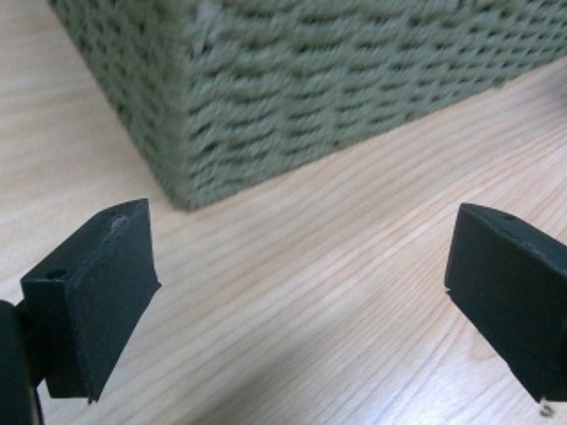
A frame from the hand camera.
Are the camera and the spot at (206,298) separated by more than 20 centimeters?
no

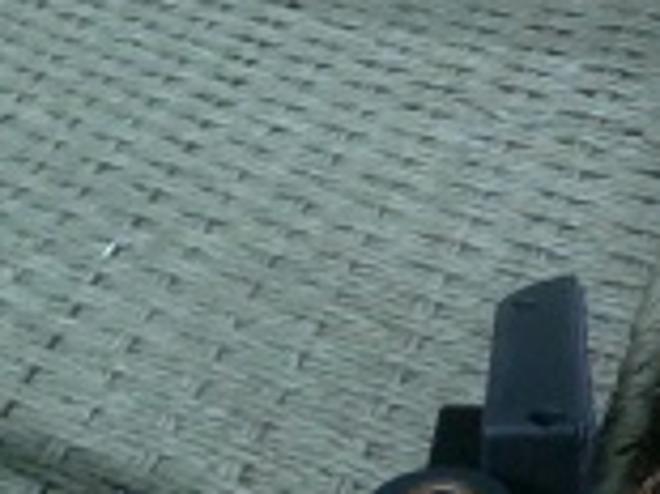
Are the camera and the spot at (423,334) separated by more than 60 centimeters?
no

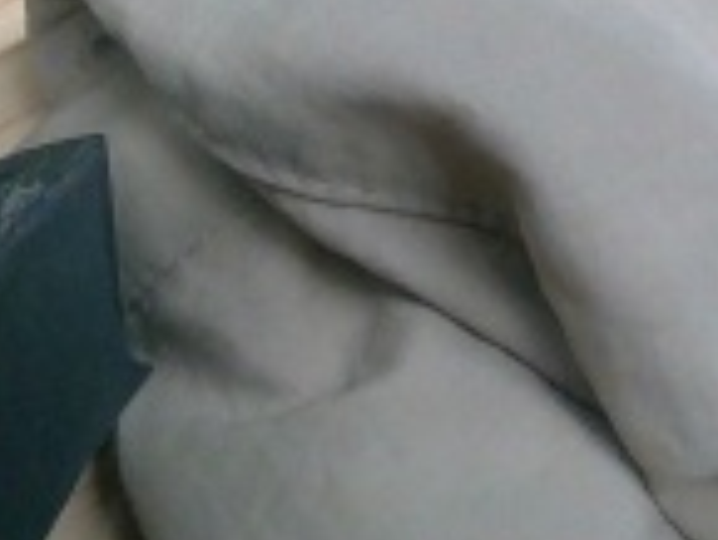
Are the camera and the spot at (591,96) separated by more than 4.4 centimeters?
yes

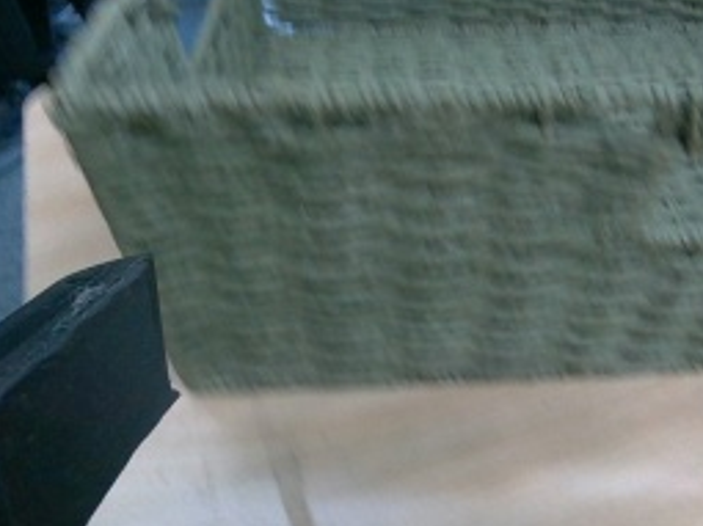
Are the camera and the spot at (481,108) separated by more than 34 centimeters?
no

